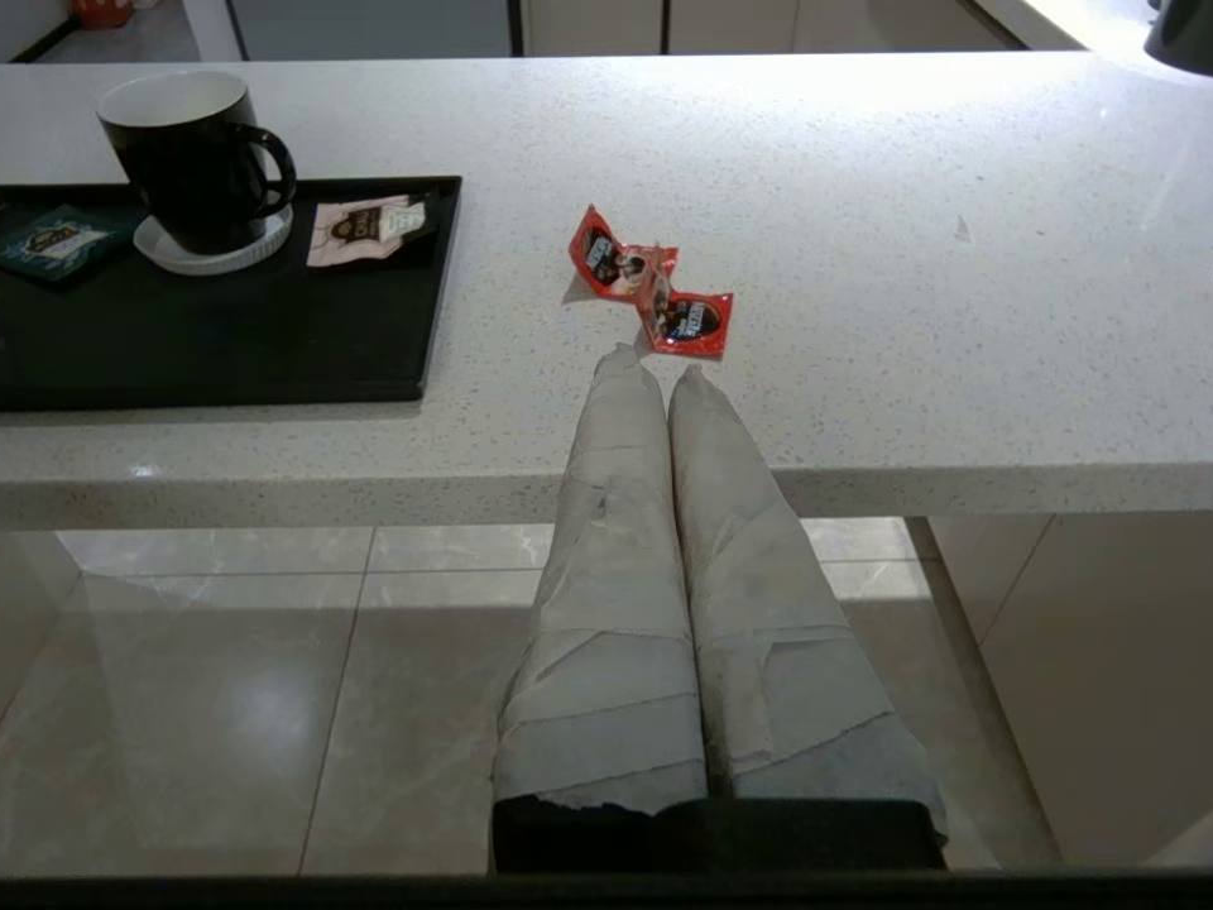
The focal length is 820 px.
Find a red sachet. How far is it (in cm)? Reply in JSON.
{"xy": [684, 317], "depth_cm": 48.4}
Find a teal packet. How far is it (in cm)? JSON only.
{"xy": [61, 244], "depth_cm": 54.0}
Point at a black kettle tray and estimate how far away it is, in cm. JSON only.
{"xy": [133, 336], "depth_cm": 47.1}
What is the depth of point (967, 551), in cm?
130.9
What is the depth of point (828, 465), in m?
0.405
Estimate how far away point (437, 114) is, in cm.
68.5
